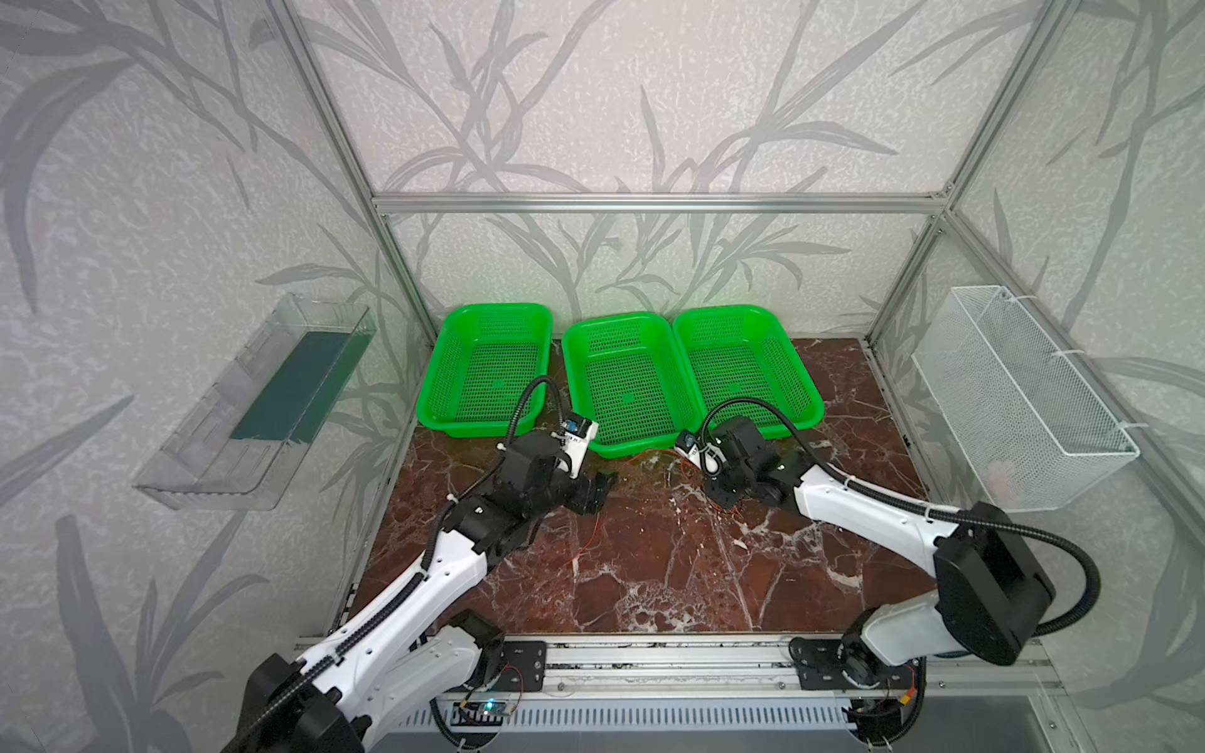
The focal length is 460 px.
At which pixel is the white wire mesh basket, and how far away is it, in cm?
(1025, 443), 78.1 cm
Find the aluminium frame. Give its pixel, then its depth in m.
(946, 202), 0.956 m
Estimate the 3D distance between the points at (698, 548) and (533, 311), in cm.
69.5
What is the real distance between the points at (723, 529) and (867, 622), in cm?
29.6
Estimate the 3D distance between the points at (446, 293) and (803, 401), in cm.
90.2
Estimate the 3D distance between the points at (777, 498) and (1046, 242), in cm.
64.3
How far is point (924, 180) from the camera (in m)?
0.952
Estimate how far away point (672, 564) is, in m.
0.861
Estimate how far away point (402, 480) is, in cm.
97.9
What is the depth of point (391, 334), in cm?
108.6
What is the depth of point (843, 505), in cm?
55.4
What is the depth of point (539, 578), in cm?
84.6
